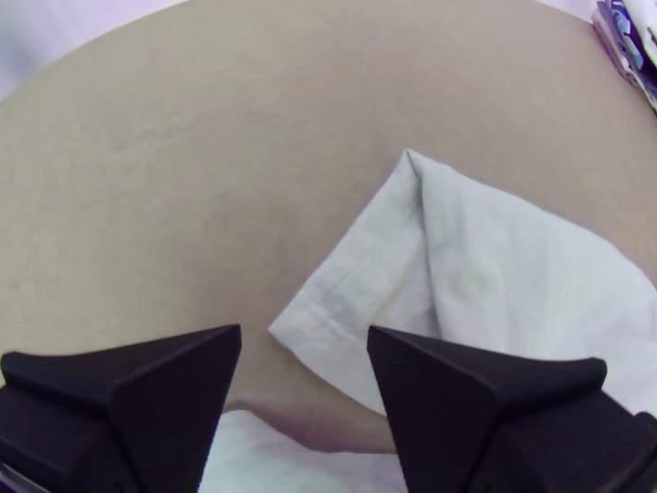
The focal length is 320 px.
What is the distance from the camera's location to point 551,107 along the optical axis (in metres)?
0.192

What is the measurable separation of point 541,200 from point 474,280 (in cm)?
8.3

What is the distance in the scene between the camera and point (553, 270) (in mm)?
147

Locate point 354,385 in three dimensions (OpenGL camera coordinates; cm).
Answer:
(1.2, -6.1, -12.8)

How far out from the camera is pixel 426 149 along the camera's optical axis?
0.531 ft

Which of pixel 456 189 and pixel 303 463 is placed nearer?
pixel 303 463

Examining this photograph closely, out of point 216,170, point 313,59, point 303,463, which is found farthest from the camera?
point 313,59

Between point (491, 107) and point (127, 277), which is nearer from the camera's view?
point (127, 277)

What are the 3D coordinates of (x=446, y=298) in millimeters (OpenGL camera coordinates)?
(55, -24, -139)

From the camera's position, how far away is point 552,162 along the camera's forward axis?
0.577ft

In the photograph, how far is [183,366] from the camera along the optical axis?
6.2 cm

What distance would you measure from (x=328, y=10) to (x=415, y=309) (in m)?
0.212

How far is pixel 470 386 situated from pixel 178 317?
0.121 m

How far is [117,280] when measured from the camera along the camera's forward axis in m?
0.127

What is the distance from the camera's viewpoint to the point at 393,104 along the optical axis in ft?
0.549

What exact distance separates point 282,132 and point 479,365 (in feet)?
0.458

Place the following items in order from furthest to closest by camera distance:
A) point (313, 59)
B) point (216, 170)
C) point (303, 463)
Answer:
point (313, 59) > point (216, 170) > point (303, 463)

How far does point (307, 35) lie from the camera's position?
0.577ft

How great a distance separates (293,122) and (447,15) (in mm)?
188

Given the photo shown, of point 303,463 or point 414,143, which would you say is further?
point 414,143

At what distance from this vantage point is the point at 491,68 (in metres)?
0.191

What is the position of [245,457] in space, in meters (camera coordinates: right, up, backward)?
(-0.035, -0.094, -0.114)

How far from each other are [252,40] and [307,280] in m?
0.159
